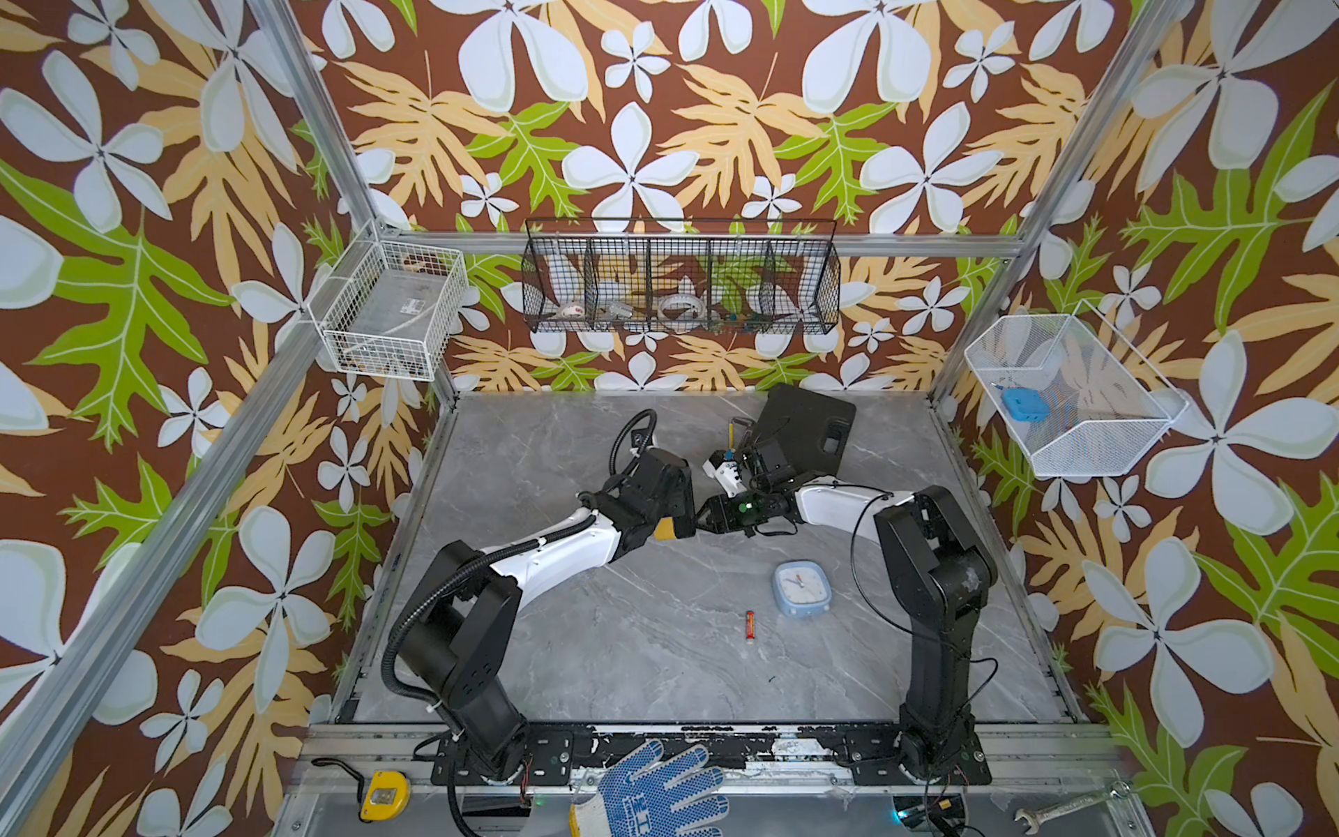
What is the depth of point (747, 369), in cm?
121.3
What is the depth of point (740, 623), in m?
0.89
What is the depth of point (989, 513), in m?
1.08
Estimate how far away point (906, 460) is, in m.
1.12
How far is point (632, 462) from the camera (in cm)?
71.2
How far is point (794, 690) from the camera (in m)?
0.82
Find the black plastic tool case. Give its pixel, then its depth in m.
(799, 430), 1.085 m
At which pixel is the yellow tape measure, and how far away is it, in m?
(388, 794), 0.709 m
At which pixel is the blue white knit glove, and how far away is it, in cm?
(653, 792), 72.6 cm
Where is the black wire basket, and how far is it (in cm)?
(591, 276), 98.4 cm
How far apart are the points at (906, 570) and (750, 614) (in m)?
0.40
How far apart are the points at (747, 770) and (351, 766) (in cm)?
58.1
